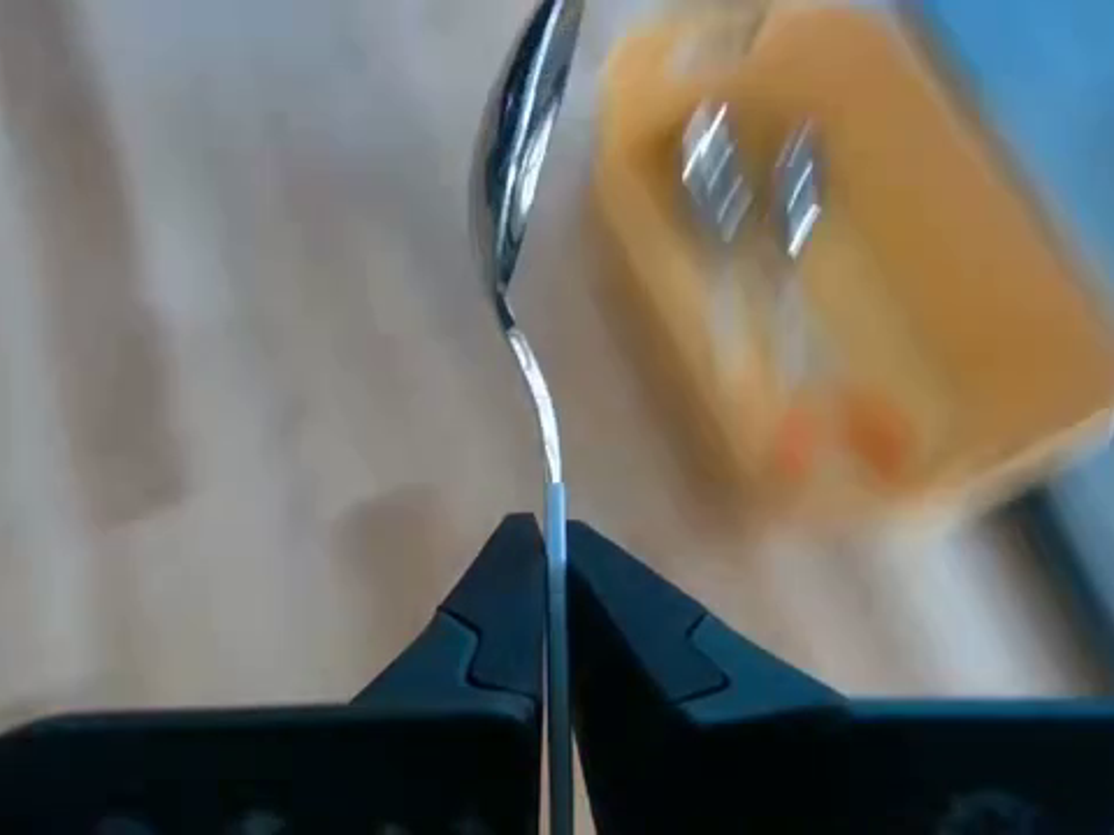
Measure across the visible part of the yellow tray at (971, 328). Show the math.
Real size ≈ 15.6 cm
Edge pixels: (666, 387), (987, 146)
Size in the image = sqrt((987 - 666)^2 + (387 - 146)^2) = 401 px
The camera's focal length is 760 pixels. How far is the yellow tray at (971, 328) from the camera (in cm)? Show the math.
Distance = focal length * real size / size in the image = 760 * 15.6 / 401 = 29.6 cm
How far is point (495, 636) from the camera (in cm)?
6.8
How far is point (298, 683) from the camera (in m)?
0.257
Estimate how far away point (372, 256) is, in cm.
31.6
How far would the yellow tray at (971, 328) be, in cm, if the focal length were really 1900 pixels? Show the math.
Distance = focal length * real size / size in the image = 1900 * 15.6 / 401 = 73.9 cm
